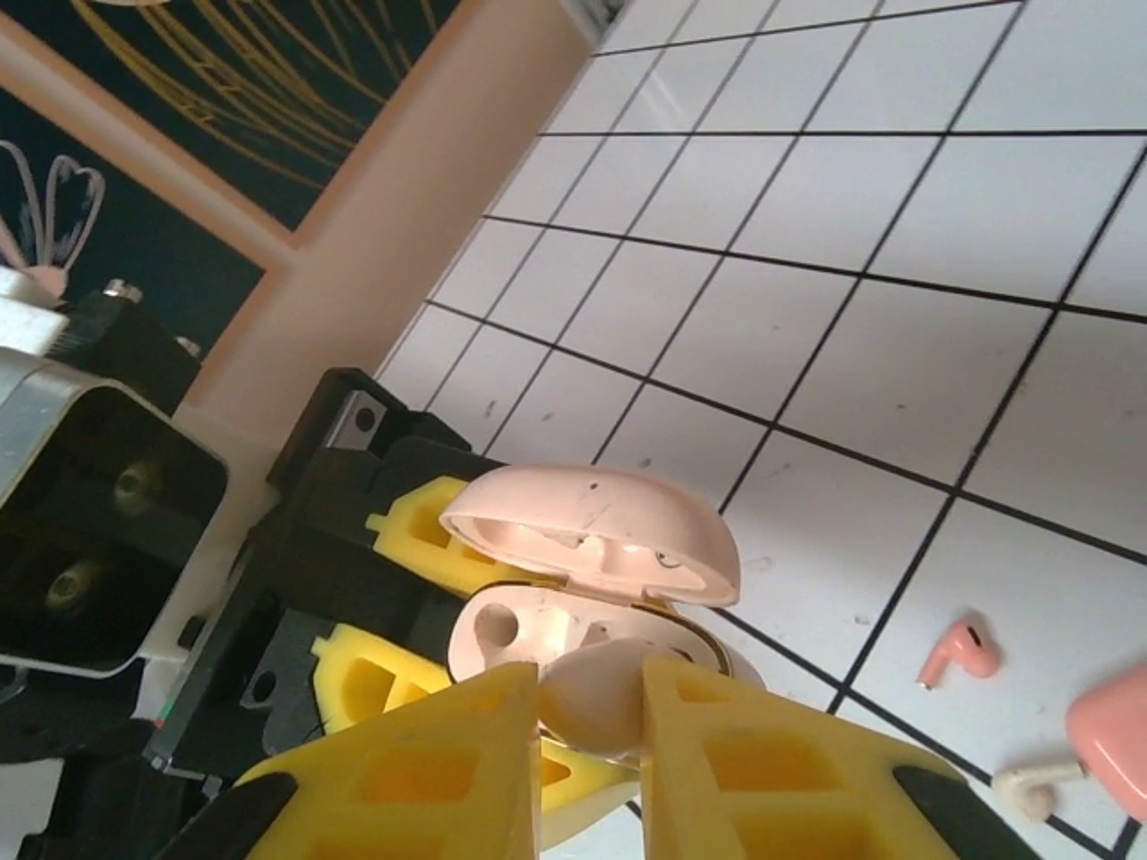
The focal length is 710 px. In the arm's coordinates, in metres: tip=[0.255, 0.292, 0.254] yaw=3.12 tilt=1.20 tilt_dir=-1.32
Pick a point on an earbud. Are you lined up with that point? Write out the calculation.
Earbud: at (592, 696)
Going straight down, the gripper lands at: (588, 698)
Gap right in the picture ≈ 0.004 m
Gap up in the picture ≈ -0.001 m
Picture right, in the arm's axes = (cos(yaw), sin(yaw)) = (cos(3.12), sin(3.12)) = (-1.000, 0.022)
Picture up, in the arm's axes = (-sin(yaw), cos(yaw)) = (-0.022, -1.000)
Move = gap right × picture right + gap up × picture up = 0.004 × (-1.000, 0.022) + (-0.001) × (-0.022, -1.000) = (-0.004, 0.001) m
New position = tip + move = (0.255, 0.292) + (-0.004, 0.001) = (0.251, 0.293) m
Distance to move = √((-0.004)² + 0.001²) = 0.004 m
Lined up (within 0.02 m)? 0.004 < 0.02, so yes
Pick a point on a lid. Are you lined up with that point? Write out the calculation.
Lid: at (592, 529)
Going straight down, the gripper lands at: (588, 698)
Gap right in the picture ≈ 0.006 m
Gap up in the picture ≈ 0.021 m
Picture right, in the arm's axes = (cos(yaw), sin(yaw)) = (cos(3.12), sin(3.12)) = (-1.000, 0.022)
Picture up, in the arm's axes = (-sin(yaw), cos(yaw)) = (-0.022, -1.000)
Move = gap right × picture right + gap up × picture up = 0.006 × (-1.000, 0.022) + 0.021 × (-0.022, -1.000) = (-0.006, -0.021) m
New position = tip + move = (0.255, 0.292) + (-0.006, -0.021) = (0.249, 0.271) m
Distance to move = √((-0.006)² + (-0.021)²) = 0.022 m
Lined up (within 0.02 m)? 0.022 ≥ 0.02, so no
